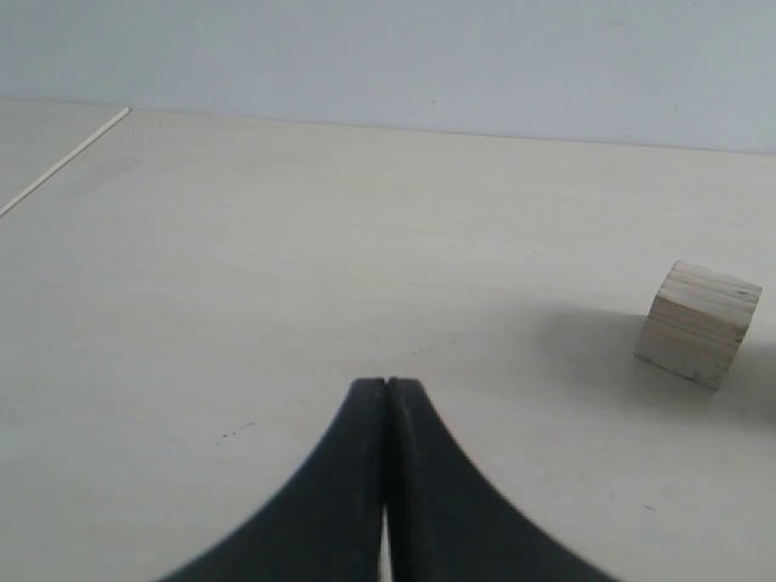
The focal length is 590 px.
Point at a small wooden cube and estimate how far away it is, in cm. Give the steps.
Position in the image: (701, 312)
Edges: (675, 374), (717, 274)
Apparent span = sqrt((717 - 675)^2 + (374 - 274)^2) = 108 px
True span ≈ 6.6 cm
Depth = focal length * true span / apparent span = 590 * 6.6 / 108 = 36.1 cm
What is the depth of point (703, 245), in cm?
49.1
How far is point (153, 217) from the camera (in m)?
0.50
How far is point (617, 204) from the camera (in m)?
0.54
